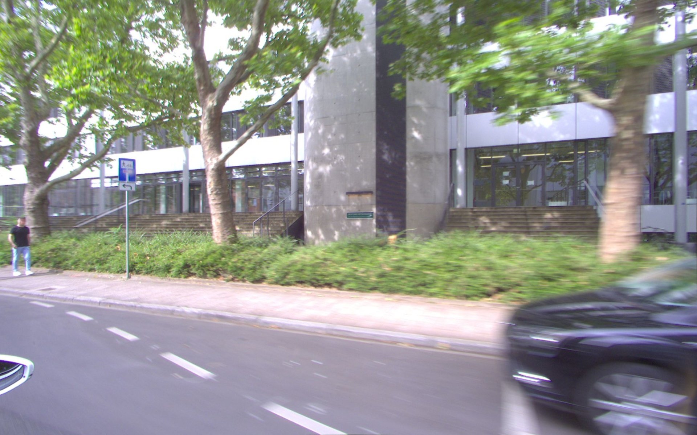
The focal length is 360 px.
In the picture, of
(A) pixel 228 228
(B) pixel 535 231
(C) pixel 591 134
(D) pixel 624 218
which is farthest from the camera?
(C) pixel 591 134

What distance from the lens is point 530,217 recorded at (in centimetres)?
1353

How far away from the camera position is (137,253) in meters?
10.5

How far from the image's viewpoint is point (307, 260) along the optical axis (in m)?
8.50

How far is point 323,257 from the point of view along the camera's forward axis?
27.6 ft

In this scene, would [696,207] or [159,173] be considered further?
[159,173]

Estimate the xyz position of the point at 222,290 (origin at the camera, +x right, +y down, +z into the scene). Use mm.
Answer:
(-2903, 1468, 8170)

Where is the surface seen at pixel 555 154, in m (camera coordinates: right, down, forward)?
(13.37, -4.33, 23.06)

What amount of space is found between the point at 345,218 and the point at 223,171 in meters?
7.55

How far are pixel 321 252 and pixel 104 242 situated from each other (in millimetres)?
8501

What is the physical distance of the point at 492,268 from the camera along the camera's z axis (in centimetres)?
705

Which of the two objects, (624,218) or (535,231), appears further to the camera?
(535,231)

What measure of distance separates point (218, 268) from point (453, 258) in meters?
5.74

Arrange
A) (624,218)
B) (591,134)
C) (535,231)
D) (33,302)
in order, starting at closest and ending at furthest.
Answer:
(624,218) < (33,302) < (535,231) < (591,134)

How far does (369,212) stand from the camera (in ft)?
52.0

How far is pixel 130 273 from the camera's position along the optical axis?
1013 centimetres

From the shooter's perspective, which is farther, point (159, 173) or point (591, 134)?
point (159, 173)

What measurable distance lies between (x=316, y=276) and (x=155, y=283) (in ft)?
14.5

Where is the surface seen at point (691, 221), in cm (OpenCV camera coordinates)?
(1477, -11, 1537)

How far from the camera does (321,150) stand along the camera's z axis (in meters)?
16.7

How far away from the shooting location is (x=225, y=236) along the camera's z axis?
9.69m

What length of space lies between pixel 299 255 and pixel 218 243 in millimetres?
2447

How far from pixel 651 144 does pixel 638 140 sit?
271 mm
